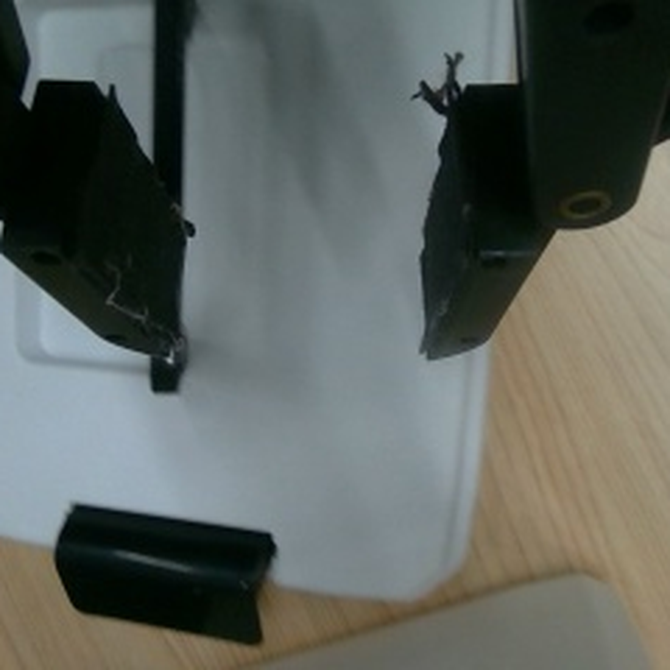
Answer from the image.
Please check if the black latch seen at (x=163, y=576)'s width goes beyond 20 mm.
yes

